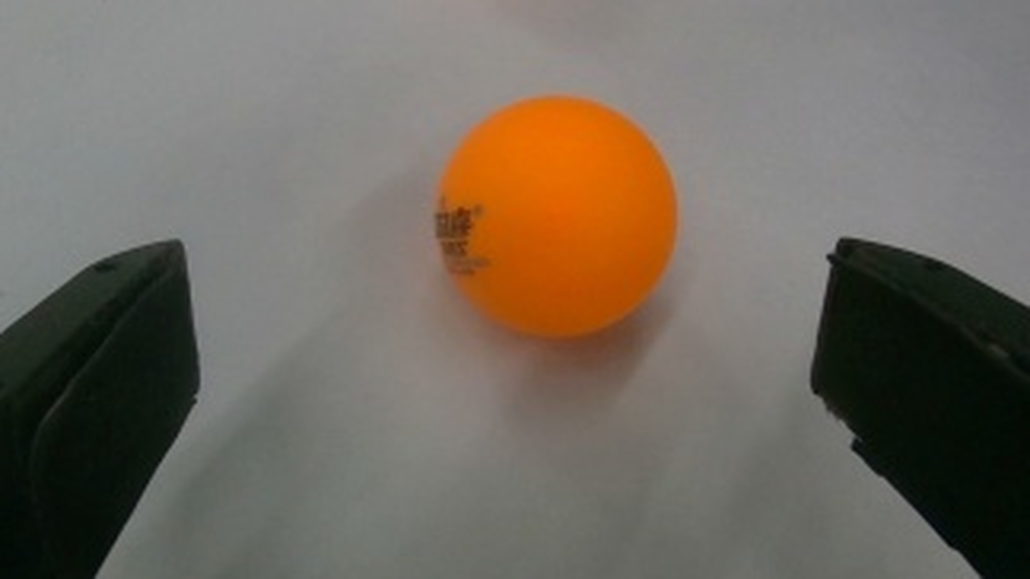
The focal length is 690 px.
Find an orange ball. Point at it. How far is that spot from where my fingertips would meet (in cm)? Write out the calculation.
Where the fingertips would meet: pixel (491, 272), depth ≈ 11.4 cm
Orange ball: pixel (557, 198), depth ≈ 10.0 cm
Forward = object depth - fingertip depth = 10.0 - 11.4 = -1.4 cm
Right of the fingertips ≈ 0.8 cm
Down from the fingertips ≈ -1.1 cm
Total distance = √(forward² + right² + down²) = √((-1.4)² + 0.8² + (-1.1)²) = 2.0 cm
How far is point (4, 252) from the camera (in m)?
0.130
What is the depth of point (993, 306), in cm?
6.4
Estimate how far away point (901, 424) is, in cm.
7.0
